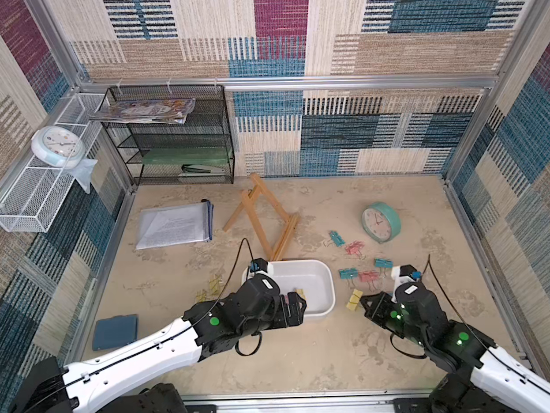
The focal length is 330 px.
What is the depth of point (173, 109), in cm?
89.9
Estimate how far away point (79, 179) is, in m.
0.775
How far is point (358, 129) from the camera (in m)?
1.114
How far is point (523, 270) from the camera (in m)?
0.908
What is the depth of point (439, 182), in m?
1.214
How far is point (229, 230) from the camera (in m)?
1.084
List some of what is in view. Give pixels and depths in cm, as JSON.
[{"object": "teal binder clip", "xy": [337, 239], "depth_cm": 104.4}, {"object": "black stapler on shelf", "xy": [188, 170], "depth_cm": 112.7}, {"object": "black mesh shelf rack", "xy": [154, 153], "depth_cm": 111.6}, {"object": "wooden easel stand", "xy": [248, 197], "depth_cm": 87.4}, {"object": "white wire mesh basket", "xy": [62, 147], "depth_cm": 76.8}, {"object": "magazine on shelf top", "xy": [166, 111], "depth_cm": 87.9}]
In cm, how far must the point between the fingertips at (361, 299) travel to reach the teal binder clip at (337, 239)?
26.6
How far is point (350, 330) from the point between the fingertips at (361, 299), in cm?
12.6
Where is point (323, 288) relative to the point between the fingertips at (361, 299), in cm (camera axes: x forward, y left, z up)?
13.5, 7.3, -0.4
